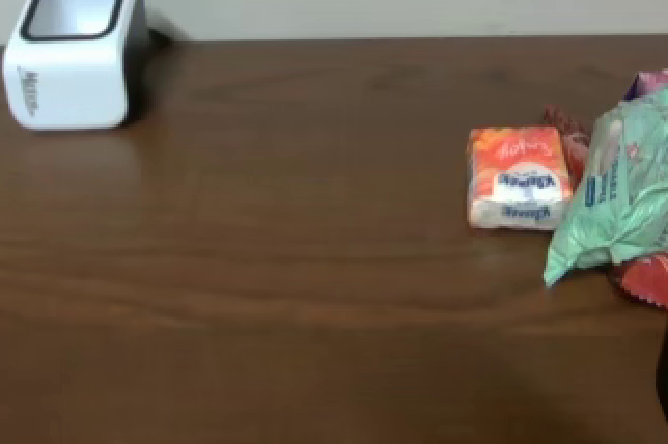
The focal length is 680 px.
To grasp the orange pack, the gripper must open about 53 mm.
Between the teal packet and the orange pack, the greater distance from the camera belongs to the orange pack.
